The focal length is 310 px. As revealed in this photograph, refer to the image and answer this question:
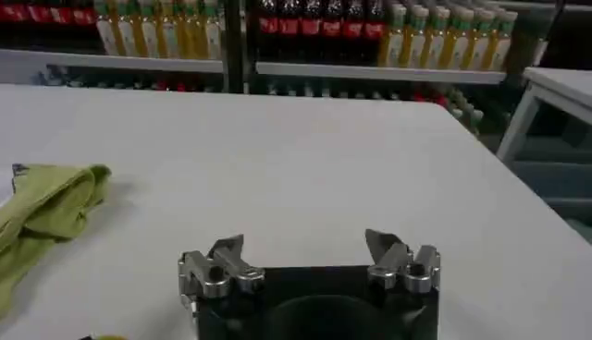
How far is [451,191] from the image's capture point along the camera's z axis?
377 mm

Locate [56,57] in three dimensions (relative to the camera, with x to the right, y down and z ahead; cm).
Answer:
(-85.2, -41.5, 106.3)

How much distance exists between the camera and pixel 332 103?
60.4 centimetres

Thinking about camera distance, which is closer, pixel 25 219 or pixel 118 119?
pixel 25 219

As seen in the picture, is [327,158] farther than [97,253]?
Yes

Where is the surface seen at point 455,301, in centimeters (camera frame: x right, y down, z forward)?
(12.7, 10.3, 24.8)

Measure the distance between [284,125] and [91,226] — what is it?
0.308 metres

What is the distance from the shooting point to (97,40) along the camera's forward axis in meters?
1.063

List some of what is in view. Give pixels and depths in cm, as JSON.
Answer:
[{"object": "shirt", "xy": [42, 217], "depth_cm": 27.4}]

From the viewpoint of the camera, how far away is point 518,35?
3.325ft

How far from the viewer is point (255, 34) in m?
1.048

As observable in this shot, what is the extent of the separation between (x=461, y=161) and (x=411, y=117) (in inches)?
6.11

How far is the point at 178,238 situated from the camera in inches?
11.41

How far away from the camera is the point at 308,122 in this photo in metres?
0.524

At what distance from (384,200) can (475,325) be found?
0.154 m

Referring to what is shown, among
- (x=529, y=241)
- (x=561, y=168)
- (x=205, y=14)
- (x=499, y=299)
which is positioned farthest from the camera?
(x=561, y=168)

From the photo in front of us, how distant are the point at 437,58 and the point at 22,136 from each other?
113.9cm

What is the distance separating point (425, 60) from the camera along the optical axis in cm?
106.8
